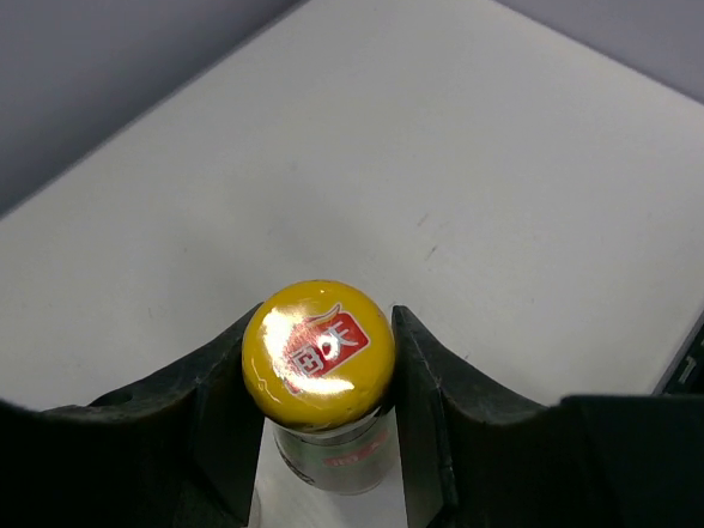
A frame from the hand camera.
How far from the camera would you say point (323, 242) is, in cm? 36.6
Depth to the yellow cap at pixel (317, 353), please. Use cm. 10.2
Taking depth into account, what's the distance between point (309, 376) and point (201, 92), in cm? 41.9
